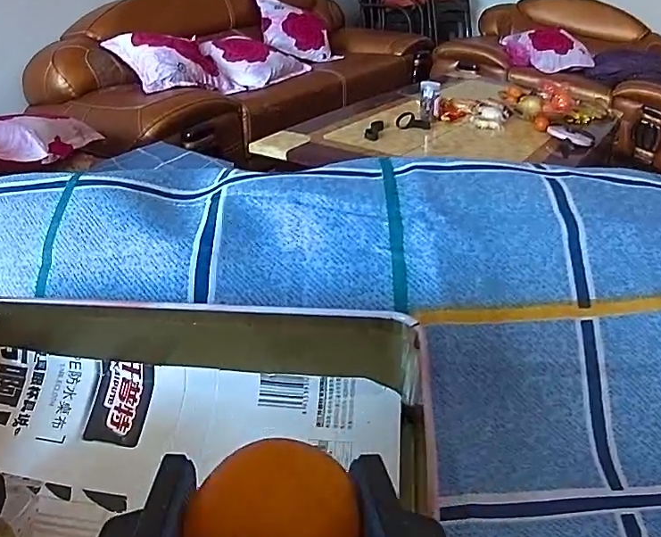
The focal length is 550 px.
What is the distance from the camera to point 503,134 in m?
1.527

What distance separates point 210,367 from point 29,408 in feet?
0.256

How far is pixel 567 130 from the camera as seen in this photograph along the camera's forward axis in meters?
1.573

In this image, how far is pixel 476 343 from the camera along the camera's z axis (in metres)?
0.205

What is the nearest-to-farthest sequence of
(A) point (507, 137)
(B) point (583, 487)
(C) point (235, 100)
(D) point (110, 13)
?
(B) point (583, 487)
(A) point (507, 137)
(C) point (235, 100)
(D) point (110, 13)

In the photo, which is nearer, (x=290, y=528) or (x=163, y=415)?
(x=290, y=528)

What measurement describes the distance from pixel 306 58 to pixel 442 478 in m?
2.805

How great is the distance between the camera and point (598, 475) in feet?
0.562

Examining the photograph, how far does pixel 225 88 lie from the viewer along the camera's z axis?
2189 millimetres

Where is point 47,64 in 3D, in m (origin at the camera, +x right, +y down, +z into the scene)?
(-1.192, -0.925, 2.044)

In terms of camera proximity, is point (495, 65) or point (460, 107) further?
point (495, 65)

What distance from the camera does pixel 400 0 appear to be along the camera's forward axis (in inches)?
134.43

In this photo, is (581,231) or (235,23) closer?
(581,231)

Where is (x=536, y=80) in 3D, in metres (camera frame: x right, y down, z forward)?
(1.114, -1.016, 2.676)

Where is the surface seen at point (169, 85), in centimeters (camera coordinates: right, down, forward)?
(-60.1, -72.3, 197.9)

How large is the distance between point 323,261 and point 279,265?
0.018m

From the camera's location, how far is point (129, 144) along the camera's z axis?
5.591ft

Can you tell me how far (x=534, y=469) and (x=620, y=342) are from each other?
0.218 ft

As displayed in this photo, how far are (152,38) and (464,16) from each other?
252.0 cm

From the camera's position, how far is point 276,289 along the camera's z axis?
0.218 m

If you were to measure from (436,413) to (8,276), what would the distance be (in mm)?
200

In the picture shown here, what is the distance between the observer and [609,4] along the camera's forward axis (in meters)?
3.157

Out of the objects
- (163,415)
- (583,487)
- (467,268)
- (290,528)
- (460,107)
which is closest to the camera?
(290,528)
